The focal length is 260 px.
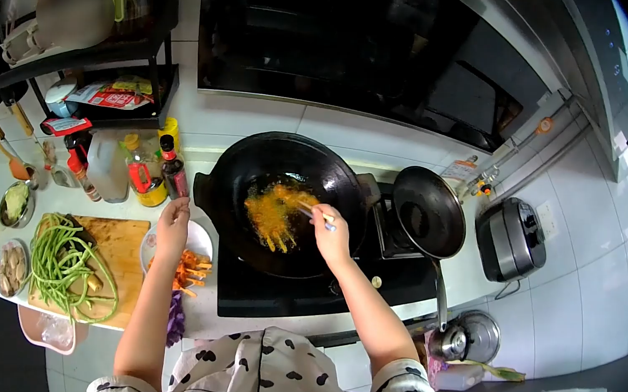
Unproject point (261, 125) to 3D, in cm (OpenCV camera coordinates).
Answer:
(-14.2, -19.6, 68.0)

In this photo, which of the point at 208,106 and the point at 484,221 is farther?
the point at 484,221

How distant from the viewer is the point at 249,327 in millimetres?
561

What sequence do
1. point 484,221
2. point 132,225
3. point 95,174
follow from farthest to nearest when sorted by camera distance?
point 484,221
point 132,225
point 95,174

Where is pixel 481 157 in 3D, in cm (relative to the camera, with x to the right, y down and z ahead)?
(75.4, -17.7, 95.4)

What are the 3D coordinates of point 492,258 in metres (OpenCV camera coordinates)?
(0.769, 0.245, 0.868)

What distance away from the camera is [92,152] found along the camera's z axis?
0.420 metres

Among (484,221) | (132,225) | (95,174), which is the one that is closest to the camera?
(95,174)

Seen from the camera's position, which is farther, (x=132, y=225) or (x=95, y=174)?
(x=132, y=225)

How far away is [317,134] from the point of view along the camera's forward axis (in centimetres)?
73.4

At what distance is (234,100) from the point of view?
59.4 cm

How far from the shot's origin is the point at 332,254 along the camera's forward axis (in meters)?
0.461

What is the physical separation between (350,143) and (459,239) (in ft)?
1.578

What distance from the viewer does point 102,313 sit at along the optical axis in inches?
15.68

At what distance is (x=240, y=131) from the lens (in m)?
0.683

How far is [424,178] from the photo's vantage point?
2.676 ft

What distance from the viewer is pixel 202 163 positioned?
2.419 feet

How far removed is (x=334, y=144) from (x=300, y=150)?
147 millimetres

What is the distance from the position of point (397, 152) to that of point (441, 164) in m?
0.233

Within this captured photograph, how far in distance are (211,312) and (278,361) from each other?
0.284 metres

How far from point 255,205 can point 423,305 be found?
0.627 metres

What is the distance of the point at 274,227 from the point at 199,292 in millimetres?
251
